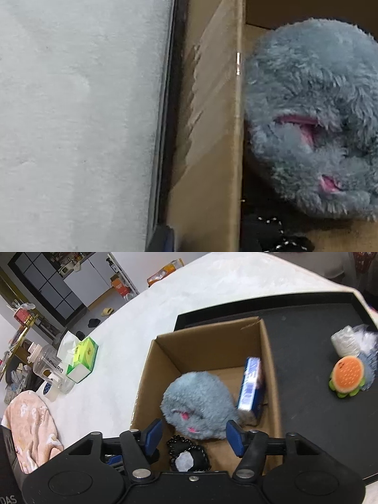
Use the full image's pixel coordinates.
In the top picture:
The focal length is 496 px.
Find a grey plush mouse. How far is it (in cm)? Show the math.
Pixel: (323, 122)
Opposite edges: (326, 18), (326, 217)
Apparent size = 217 - 18 = 199 px
Actual size: about 8.0 cm
Distance from the camera = focal length * actual size / apparent size = 496 * 8.0 / 199 = 19.9 cm
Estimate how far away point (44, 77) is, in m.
0.244
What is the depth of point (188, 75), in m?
0.191
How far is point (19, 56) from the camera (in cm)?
24.6
